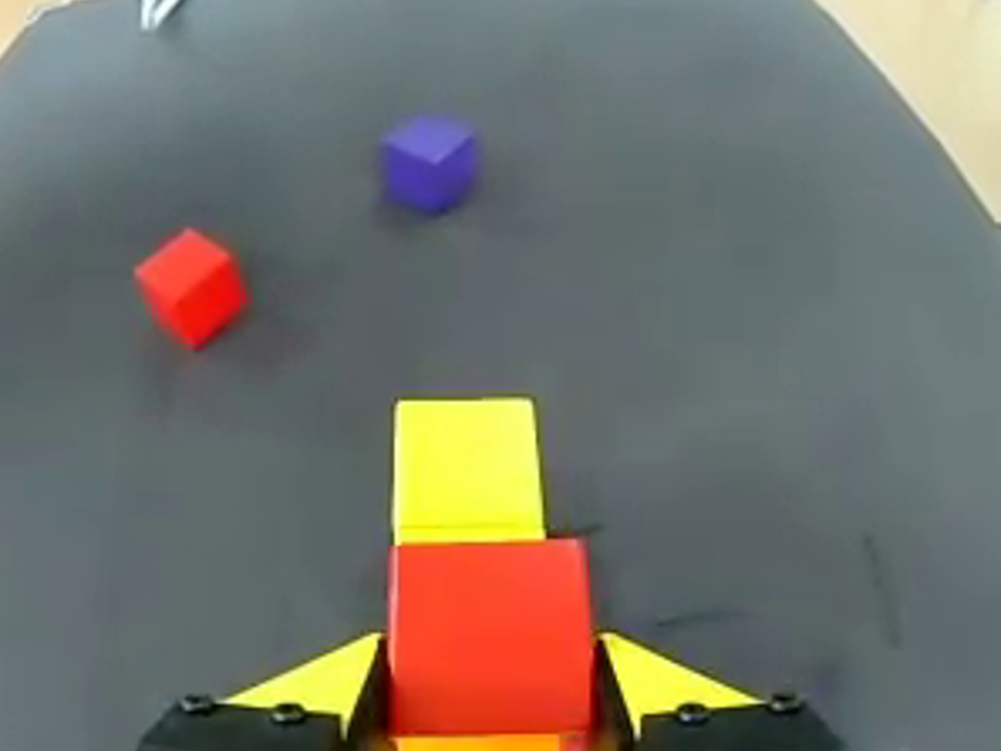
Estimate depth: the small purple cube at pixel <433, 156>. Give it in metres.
Estimated at 0.30 m.
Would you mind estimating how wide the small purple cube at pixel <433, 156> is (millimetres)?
roughly 41 mm
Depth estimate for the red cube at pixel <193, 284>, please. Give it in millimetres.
Roughly 250 mm.
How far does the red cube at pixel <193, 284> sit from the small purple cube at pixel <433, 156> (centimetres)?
Looks like 12 cm.
